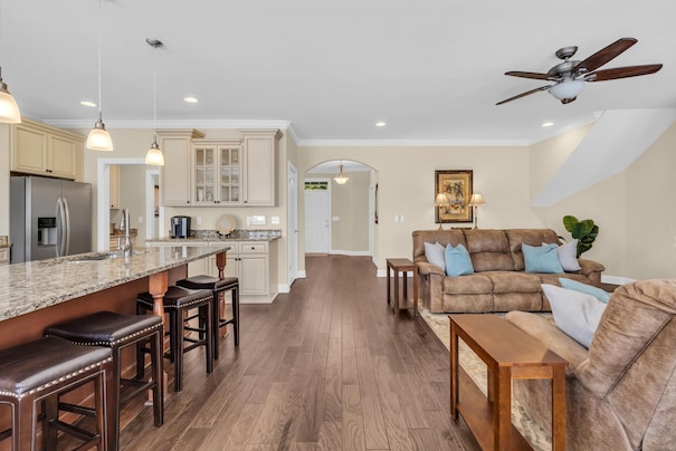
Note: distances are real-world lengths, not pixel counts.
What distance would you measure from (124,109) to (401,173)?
14.5ft

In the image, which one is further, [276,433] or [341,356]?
[341,356]

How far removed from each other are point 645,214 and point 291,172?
5.62 metres

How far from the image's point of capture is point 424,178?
19.6ft

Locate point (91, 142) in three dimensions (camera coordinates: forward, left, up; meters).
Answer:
(2.35, 1.82, 0.62)

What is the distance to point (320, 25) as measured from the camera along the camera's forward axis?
2.35 metres

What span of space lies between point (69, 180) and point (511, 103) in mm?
6150

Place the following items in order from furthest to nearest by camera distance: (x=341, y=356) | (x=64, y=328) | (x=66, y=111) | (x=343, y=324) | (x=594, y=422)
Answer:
(x=66, y=111) → (x=343, y=324) → (x=341, y=356) → (x=64, y=328) → (x=594, y=422)

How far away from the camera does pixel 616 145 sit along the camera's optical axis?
4776mm

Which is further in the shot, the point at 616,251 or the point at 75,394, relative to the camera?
the point at 616,251

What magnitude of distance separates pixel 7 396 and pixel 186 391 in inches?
48.9

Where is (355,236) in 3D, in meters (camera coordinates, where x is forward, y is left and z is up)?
(9.03, -0.52, -0.30)

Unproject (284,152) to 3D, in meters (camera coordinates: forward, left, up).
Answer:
(4.81, 0.81, 1.12)

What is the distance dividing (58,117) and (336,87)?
407 centimetres

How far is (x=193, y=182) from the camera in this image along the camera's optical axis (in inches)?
178

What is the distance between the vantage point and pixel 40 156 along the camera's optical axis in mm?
4110

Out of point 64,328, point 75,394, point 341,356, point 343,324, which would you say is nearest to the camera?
point 64,328

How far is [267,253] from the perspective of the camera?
167 inches

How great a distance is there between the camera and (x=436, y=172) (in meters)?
5.96

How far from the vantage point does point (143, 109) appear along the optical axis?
418 centimetres

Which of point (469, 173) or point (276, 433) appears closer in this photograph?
point (276, 433)

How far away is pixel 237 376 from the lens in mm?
2368

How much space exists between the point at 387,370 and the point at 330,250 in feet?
22.7
